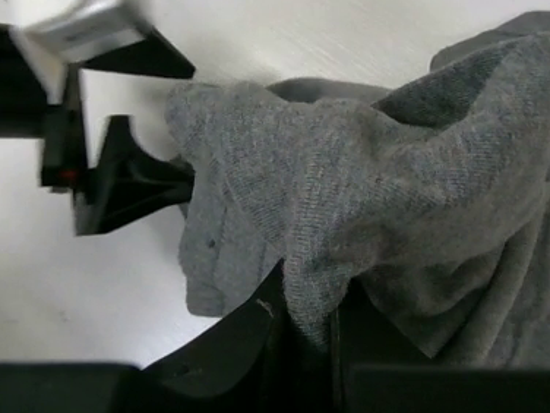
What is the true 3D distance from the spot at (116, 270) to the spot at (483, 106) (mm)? 353
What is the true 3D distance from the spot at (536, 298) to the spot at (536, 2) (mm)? 205
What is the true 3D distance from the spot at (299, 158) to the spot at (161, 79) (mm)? 336
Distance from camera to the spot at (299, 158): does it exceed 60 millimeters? Yes
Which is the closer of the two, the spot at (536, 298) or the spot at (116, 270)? spot at (536, 298)
